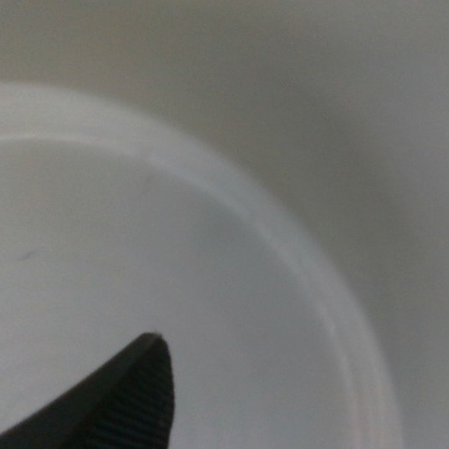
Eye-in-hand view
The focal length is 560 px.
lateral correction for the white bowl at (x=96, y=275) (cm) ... left: 6.3
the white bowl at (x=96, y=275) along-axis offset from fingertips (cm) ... 3.8
